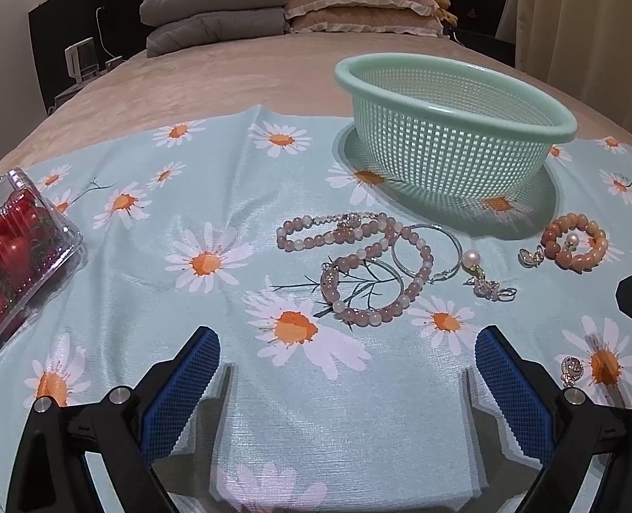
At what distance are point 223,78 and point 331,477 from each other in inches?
22.65

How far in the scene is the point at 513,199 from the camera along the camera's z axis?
22.1 cm

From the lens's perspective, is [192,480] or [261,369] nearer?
[192,480]

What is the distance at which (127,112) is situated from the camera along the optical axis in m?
0.413

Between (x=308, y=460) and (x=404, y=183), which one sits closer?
(x=308, y=460)

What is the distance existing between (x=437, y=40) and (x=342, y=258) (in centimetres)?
121.5

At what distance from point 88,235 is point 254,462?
7.87 inches

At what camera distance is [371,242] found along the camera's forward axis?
0.189 meters

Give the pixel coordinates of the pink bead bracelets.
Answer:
(368,265)

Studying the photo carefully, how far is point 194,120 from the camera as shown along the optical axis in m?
0.331

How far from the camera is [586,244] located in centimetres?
18.5

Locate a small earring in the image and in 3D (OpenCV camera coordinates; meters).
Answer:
(572, 368), at (0.128, 0.060, 0.115)

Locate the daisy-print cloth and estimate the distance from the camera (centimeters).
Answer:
[223, 214], 20.7 centimeters

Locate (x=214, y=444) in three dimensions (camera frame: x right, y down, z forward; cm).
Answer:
(-4.2, 7.5, 10.7)

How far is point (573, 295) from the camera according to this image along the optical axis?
150 millimetres

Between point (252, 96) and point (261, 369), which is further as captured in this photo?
point (252, 96)

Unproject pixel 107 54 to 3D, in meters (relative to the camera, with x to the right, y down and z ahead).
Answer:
(-1.186, -1.070, 1.198)

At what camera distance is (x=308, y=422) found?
115mm

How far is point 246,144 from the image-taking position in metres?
0.265

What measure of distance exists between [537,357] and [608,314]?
0.076 m
